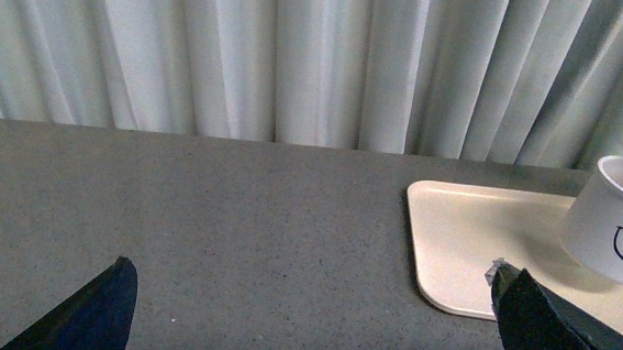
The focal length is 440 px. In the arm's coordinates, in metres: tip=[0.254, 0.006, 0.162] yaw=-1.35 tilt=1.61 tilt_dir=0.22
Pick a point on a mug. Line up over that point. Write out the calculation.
Mug: at (592, 225)
Where the gripper would land: below the picture
Offset right in the picture ≈ 0.288 m
Offset up in the picture ≈ 0.249 m
Picture right, in the arm's axes = (cos(yaw), sin(yaw)) = (cos(-1.35), sin(-1.35)) = (0.219, -0.976)
Picture up, in the arm's axes = (-sin(yaw), cos(yaw)) = (0.976, 0.219)
Move = offset right × picture right + offset up × picture up = 0.288 × (0.219, -0.976) + 0.249 × (0.976, 0.219) = (0.306, -0.227) m
Goal = tip + move = (0.254, 0.006) + (0.306, -0.227) = (0.560, -0.221) m
Length of the move = √(0.306² + (-0.227)²) = 0.381 m
Already lined up (within 0.02 m)? 0.381 ≥ 0.02, so no
